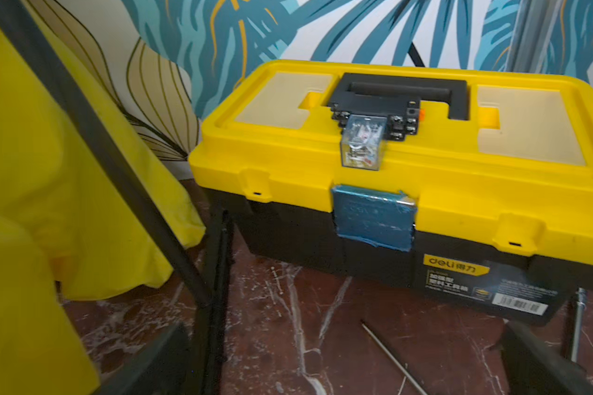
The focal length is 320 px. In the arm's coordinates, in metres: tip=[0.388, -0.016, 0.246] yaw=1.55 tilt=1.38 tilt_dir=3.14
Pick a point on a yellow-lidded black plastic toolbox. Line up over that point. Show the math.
Yellow-lidded black plastic toolbox: pixel (435, 183)
Going straight down, the gripper lands: below the image
Offset right in the image ≈ 0.061 m
Offset up in the image ≈ 0.127 m
Image right, in the arm's axes = (cos(yaw), sin(yaw)) = (cos(1.55), sin(1.55)) = (0.021, 1.000)
Image up, in the arm's axes = (-sin(yaw), cos(yaw)) = (-1.000, 0.021)
Move = offset right · image right + offset up · image up = 0.061 · (0.021, 1.000) + 0.127 · (-1.000, 0.021) = (-0.126, 0.064) m
Goal = tip + move = (0.388, -0.016) + (-0.126, 0.064) = (0.262, 0.048) m
Length of the move = √((-0.126)² + 0.064²) = 0.141 m
Already lined up (within 0.02 m)? 0.141 ≥ 0.02, so no
